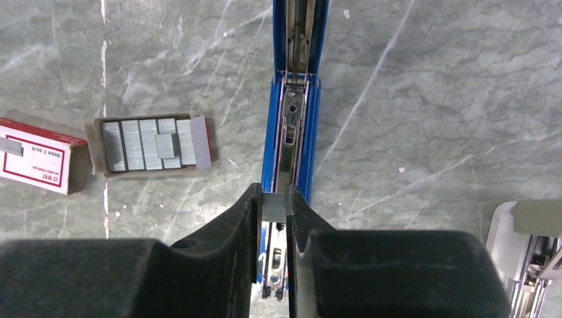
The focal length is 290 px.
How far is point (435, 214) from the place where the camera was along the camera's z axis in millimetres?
200

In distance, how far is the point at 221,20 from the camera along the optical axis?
0.616 feet

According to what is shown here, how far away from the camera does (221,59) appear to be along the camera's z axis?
192mm

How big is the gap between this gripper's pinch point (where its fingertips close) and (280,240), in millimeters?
38

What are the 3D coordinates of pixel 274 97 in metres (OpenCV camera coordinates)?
(-0.007, -0.037, 0.175)

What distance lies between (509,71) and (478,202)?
3.45 inches

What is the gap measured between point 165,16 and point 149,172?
10.7 cm

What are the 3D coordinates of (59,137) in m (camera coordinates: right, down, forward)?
(-0.159, -0.014, 0.199)

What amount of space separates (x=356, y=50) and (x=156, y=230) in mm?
192

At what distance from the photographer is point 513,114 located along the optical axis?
0.607 feet

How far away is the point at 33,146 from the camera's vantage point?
0.19 meters

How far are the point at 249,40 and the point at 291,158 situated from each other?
84 millimetres

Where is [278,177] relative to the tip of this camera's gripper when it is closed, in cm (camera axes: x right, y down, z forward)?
(0.1, -0.7, 2.4)

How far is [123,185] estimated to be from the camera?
0.21 metres

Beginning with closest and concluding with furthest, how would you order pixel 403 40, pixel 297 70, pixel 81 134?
pixel 297 70, pixel 403 40, pixel 81 134

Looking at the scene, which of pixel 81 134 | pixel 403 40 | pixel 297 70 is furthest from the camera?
pixel 81 134

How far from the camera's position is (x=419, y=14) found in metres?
0.18

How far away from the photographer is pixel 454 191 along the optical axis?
0.643 feet

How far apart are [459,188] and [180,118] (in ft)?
0.65

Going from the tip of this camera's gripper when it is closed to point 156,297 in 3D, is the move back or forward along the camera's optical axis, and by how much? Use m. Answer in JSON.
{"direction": "back", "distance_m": 0.113}

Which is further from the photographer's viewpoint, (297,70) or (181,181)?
(181,181)

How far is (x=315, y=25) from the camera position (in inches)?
5.07

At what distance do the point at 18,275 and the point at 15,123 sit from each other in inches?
9.44

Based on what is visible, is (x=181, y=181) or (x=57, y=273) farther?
(x=181, y=181)

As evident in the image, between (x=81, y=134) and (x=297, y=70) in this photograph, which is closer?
(x=297, y=70)

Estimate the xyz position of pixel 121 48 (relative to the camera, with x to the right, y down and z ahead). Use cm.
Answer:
(-11.3, -7.5, 19.5)

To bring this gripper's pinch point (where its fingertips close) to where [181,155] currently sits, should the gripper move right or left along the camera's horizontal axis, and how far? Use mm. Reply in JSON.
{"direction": "left", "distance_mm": 67}
